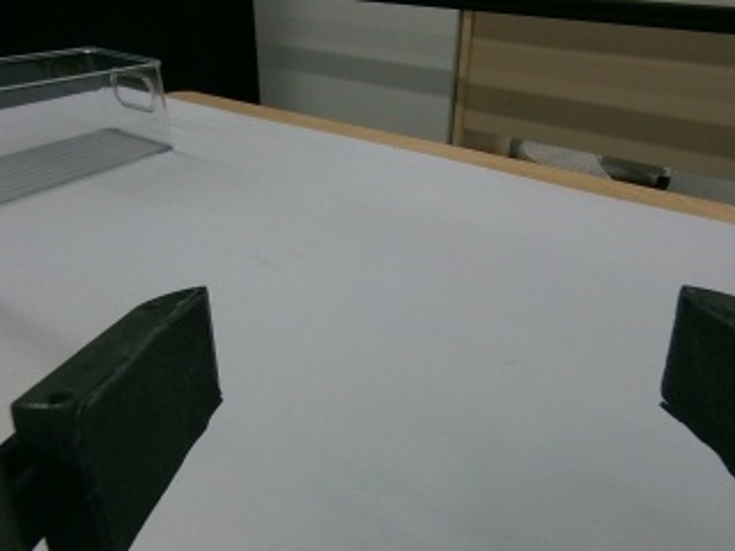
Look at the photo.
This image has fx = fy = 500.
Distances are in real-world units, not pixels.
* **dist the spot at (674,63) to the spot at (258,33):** 1.294 m
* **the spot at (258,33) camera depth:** 1.732 m
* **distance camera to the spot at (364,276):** 0.283 m
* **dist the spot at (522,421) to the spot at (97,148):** 0.377 m
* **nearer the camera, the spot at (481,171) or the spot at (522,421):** The spot at (522,421)
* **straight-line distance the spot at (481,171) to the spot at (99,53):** 0.343 m
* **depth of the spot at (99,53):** 0.440 m
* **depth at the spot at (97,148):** 0.402 m
